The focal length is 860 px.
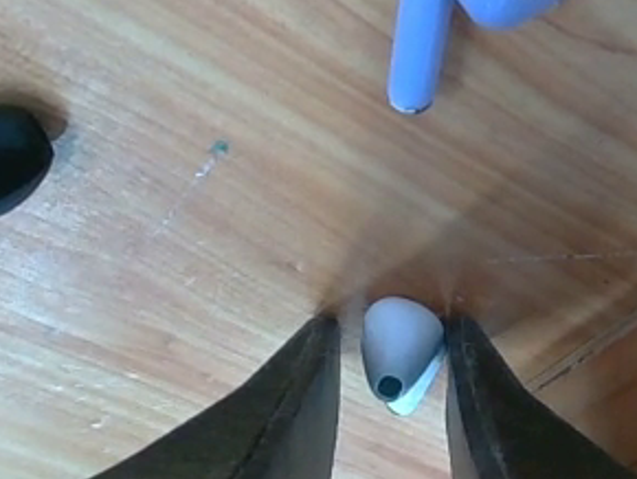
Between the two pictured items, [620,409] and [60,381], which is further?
[60,381]

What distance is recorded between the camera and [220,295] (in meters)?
0.15

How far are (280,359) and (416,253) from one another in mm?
28

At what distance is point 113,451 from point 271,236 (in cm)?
7.9

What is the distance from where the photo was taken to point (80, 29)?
110mm

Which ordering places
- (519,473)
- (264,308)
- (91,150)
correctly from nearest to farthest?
(519,473)
(91,150)
(264,308)

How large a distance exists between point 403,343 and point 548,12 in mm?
59

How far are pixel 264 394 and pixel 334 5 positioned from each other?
1.91 inches

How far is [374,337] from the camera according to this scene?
140 mm

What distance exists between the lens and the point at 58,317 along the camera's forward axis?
0.509ft

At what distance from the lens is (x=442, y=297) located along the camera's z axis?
5.61 inches

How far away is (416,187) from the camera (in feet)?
0.41

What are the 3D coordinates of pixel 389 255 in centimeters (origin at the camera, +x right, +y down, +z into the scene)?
(1.2, 0.3, 13.6)

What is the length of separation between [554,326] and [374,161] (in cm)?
4.9

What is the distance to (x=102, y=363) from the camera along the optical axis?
0.540 ft

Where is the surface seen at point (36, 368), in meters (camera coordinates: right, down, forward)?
(-0.052, 0.024, 0.167)

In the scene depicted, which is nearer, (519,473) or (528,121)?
(519,473)

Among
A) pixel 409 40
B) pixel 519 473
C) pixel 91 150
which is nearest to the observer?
pixel 519 473

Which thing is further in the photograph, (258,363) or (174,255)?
(258,363)

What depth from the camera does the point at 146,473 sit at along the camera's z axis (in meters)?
0.09

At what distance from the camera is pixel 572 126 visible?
11.3 centimetres

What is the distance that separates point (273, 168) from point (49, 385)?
76mm

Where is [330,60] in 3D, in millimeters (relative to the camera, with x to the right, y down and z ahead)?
(2, -23, 109)
